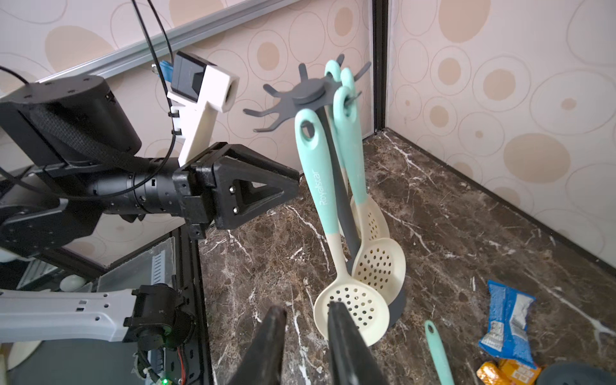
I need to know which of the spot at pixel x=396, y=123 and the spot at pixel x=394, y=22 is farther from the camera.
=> Of the spot at pixel x=396, y=123 and the spot at pixel x=394, y=22, the more remote from the camera is the spot at pixel x=396, y=123.
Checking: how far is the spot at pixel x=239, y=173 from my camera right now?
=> The distance from the camera to the spot at pixel x=239, y=173 comes out to 19.4 cm.
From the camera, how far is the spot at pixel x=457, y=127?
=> From where the picture was taken, the spot at pixel x=457, y=127 is about 55.6 cm away.
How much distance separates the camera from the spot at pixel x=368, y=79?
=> In camera coordinates, the spot at pixel x=368, y=79 has a depth of 70.2 cm.
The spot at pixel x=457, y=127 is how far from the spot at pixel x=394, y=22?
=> The spot at pixel x=457, y=127 lies at a distance from the spot at pixel x=394, y=22 of about 31.1 cm.
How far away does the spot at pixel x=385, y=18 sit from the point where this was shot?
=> The camera sees the spot at pixel x=385, y=18 at a depth of 58.3 cm.
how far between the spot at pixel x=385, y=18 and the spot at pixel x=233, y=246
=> The estimated distance from the spot at pixel x=233, y=246 to the spot at pixel x=385, y=18 is 71.2 cm.
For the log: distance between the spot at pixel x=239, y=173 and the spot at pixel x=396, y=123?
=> Taking depth into account, the spot at pixel x=239, y=173 and the spot at pixel x=396, y=123 are 69.9 cm apart.
